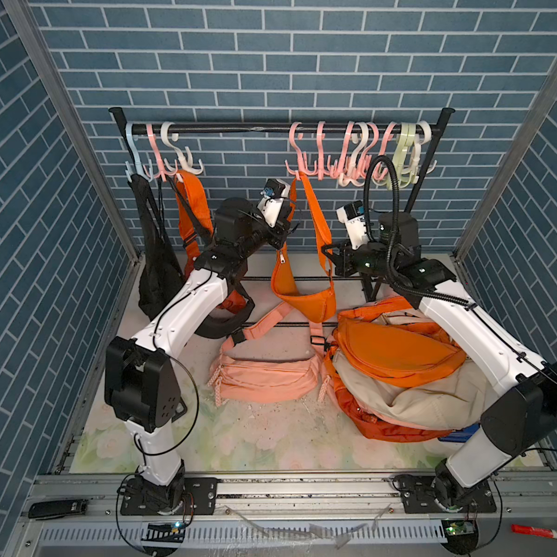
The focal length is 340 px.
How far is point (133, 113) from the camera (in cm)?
88.7
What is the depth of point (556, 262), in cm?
83.8
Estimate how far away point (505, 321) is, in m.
1.036
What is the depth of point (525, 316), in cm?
94.1
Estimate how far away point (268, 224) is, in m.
0.712
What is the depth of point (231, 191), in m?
1.068
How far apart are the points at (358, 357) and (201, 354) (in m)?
0.453
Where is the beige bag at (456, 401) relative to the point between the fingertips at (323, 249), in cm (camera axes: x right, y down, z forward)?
25.7, 31.4, -9.4
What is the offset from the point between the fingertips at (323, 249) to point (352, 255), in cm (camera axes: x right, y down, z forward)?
5.0, 2.1, -8.7
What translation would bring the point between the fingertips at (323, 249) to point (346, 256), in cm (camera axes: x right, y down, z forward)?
3.5, 2.4, -9.8
